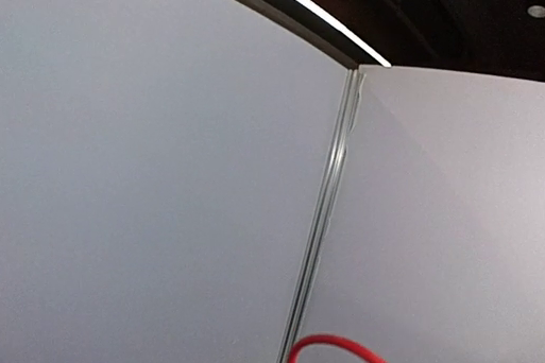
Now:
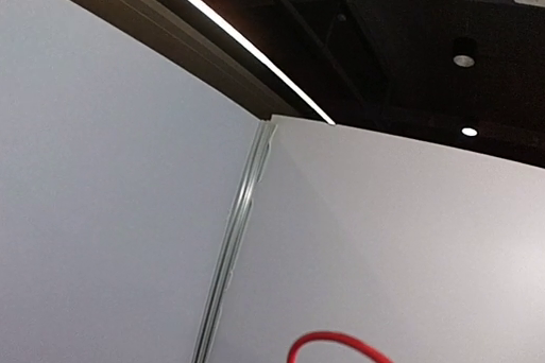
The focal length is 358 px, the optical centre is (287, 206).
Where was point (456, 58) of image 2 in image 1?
[530, 9]
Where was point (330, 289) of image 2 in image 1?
[428, 228]
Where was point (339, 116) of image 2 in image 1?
hidden
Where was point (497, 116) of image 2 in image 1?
out of view
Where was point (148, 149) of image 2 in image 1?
[245, 96]
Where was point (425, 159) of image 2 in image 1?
[512, 95]
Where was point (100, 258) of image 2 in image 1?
[203, 202]
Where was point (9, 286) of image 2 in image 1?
[114, 229]
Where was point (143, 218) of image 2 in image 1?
[244, 163]
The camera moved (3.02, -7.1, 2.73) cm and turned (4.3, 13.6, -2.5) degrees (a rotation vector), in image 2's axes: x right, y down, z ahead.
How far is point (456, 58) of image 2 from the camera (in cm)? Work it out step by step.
Match in image 1: (530, 9)
Lens distortion: too large to triangulate
Depth by eye ≈ 199.0 cm
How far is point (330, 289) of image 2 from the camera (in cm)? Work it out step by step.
Match in image 1: (428, 228)
Lens distortion: too large to triangulate
Depth by eye ≈ 82.9 cm
